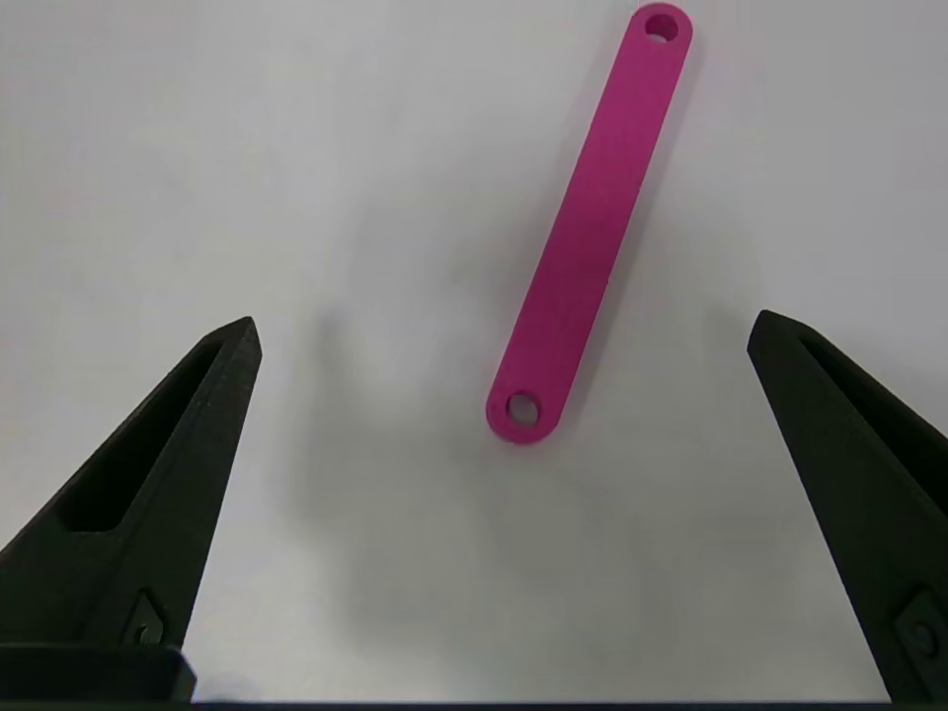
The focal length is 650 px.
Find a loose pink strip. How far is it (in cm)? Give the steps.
Pixel: (589, 228)
Edge pixels: (558, 211), (624, 236)
Apparent span = √((624 - 558)² + (236 - 211)²) = 71 px
Real span ≈ 1.8 cm
Depth = focal length · real span / apparent span = 650 · 1.8 / 71 = 16.5 cm
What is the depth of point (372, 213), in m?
0.177
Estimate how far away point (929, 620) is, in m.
0.078
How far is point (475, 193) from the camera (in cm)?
17.8
